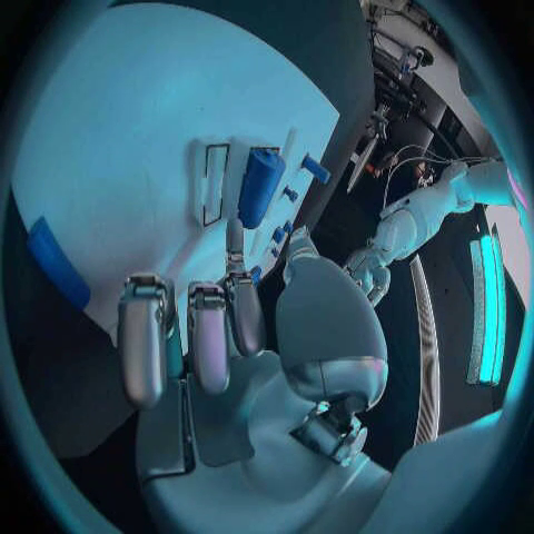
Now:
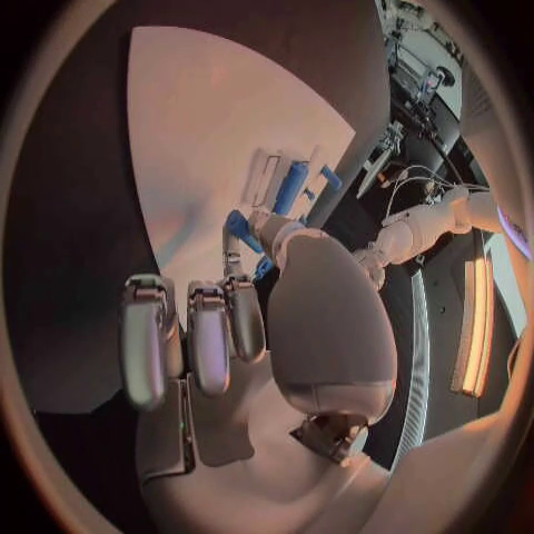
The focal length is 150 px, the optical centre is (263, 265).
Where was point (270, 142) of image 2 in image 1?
[214, 127]
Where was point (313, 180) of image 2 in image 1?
[293, 176]
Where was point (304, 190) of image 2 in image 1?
[283, 191]
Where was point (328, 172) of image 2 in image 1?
[313, 165]
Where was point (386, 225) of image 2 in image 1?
[385, 216]
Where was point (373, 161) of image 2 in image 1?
[360, 153]
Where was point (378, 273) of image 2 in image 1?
[382, 273]
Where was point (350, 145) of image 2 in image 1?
[336, 130]
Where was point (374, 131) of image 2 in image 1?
[360, 115]
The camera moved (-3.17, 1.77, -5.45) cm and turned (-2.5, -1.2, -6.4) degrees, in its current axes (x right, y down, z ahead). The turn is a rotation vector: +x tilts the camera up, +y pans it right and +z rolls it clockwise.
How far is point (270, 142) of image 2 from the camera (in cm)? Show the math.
Match in image 1: (214, 127)
Lens distortion: too large to triangulate
Estimated depth ~ 13.9 cm
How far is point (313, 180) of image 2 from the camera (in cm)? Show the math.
Match in image 1: (293, 176)
Lens distortion: too large to triangulate
Estimated depth ~ 26.8 cm
